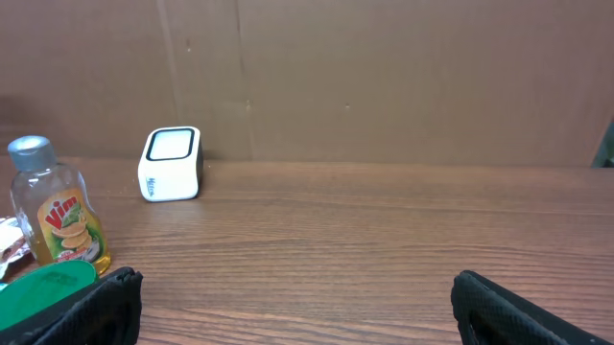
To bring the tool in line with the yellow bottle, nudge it left.
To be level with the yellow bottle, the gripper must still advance 0.185m.
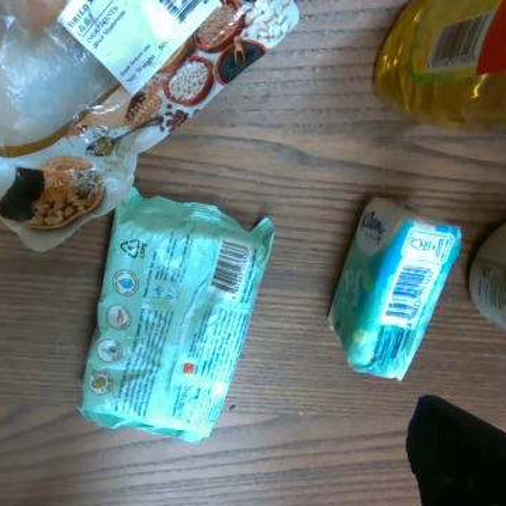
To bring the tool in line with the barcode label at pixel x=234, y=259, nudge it right.
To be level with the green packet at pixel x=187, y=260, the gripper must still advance 0.123m.
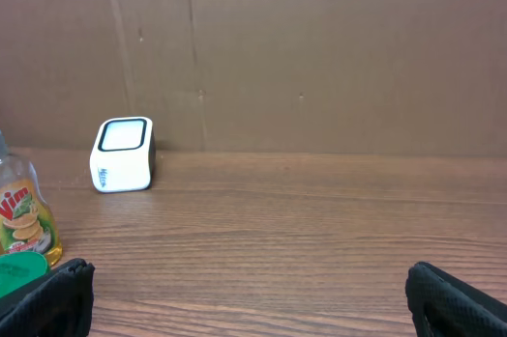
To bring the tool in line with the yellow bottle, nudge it left.
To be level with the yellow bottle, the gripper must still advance 0.184m.
